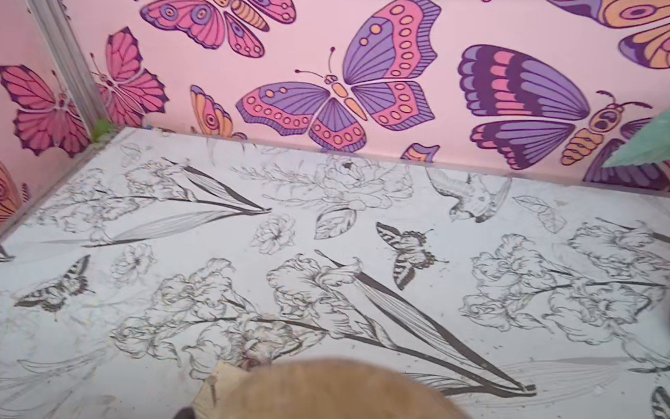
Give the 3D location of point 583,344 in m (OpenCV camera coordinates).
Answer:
(0.232, 0.118, 0.409)

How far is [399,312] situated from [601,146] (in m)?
0.35

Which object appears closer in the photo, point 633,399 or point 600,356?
point 633,399

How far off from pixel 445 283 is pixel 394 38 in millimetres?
294

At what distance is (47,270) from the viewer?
491 mm

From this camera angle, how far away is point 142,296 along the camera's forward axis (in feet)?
1.51

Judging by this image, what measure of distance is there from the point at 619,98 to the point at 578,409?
34.6 cm

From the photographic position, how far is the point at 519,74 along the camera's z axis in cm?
52.7

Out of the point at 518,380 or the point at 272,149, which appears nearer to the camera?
the point at 518,380

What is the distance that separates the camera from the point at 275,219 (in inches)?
21.17

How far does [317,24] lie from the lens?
0.55m

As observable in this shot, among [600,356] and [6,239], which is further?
[6,239]

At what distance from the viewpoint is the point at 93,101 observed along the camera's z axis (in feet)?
2.38

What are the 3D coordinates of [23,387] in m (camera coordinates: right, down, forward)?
(-0.308, 0.163, 0.390)

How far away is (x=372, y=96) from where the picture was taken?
593 millimetres

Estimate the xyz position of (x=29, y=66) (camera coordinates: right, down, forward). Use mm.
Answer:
(-491, -214, 621)

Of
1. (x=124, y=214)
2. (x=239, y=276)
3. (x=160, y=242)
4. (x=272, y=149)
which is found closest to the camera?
(x=239, y=276)

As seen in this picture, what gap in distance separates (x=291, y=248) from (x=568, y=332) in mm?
298

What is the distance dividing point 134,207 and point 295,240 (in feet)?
0.81

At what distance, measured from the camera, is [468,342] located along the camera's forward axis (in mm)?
413

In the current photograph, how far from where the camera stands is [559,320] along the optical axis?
42.7cm

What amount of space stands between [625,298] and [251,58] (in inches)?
21.13

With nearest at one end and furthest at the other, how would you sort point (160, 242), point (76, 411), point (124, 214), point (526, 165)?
point (76, 411), point (160, 242), point (124, 214), point (526, 165)
